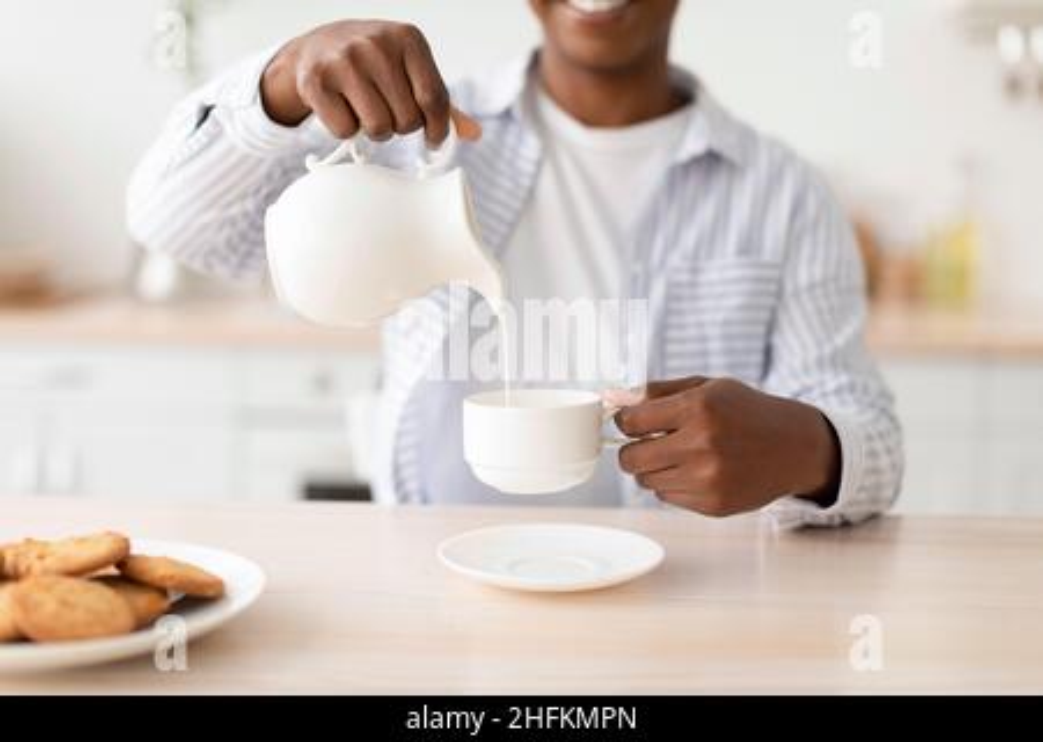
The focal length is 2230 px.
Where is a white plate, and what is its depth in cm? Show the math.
Pixel: (550, 557)
Endpoints: (439, 555), (661, 557)
Span in the image = √((661 − 439)² + (557 − 555)²) = 222 px
Actual span ≈ 15.9 cm
Distance from the camera = focal length × actual span ÷ span in the image = 2230 × 15.9 ÷ 222 = 159.7 cm
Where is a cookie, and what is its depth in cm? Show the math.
Pixel: (68, 608)
Endpoints: (12, 604), (133, 615)
Span in the image = √((133 − 12)² + (615 − 604)²) = 121 px
Actual span ≈ 7.3 cm
Distance from the camera = focal length × actual span ÷ span in the image = 2230 × 7.3 ÷ 121 = 134.5 cm
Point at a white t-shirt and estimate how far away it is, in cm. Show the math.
Pixel: (566, 267)
Endpoints: (492, 499), (617, 128)
Span in the image = √((617 − 492)² + (499 − 128)²) = 391 px
Actual span ≈ 36.6 cm
Distance from the camera = focal length × actual span ÷ span in the image = 2230 × 36.6 ÷ 391 = 208.7 cm
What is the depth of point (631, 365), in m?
1.899
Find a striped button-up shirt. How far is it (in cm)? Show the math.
Pixel: (691, 263)
Endpoints: (149, 158), (858, 332)
Span in the image = √((858 − 149)² + (332 − 158)²) = 730 px
Actual span ≈ 66.6 cm
Distance from the camera = focal length × actual span ÷ span in the image = 2230 × 66.6 ÷ 730 = 203.4 cm
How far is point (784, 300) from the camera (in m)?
2.034
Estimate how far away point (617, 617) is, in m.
1.479
